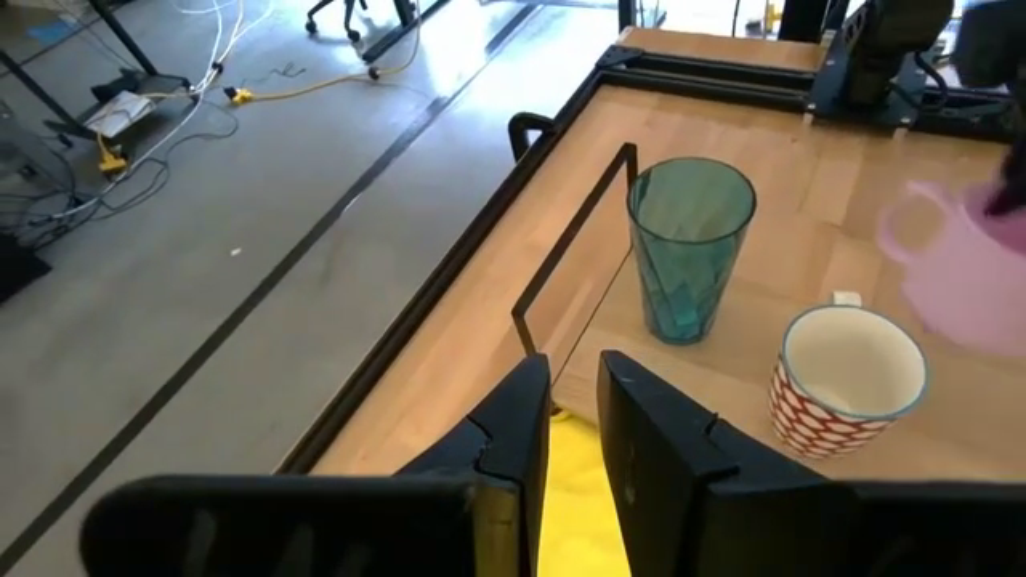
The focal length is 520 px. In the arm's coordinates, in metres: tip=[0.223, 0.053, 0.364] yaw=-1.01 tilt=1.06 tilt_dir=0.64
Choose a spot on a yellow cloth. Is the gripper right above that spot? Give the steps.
Yellow cloth: at (582, 544)
Where the gripper would land: below the picture
Error right in the picture ≈ -0.007 m
Error up in the picture ≈ 0.062 m
Picture right, in the arm's axes = (cos(yaw), sin(yaw)) = (cos(-1.01), sin(-1.01)) = (0.532, -0.847)
Picture up, in the arm's axes = (-sin(yaw), cos(yaw)) = (0.847, 0.532)
Move = error right × picture right + error up × picture up = -0.007 × (0.532, -0.847) + 0.062 × (0.847, 0.532) = (0.049, 0.039) m
Target = tip + move = (0.223, 0.053) + (0.049, 0.039) = (0.272, 0.092) m
Distance to move = √(0.049² + 0.039²) = 0.063 m
Lined up (within 0.02 m)? 0.063 ≥ 0.02, so no
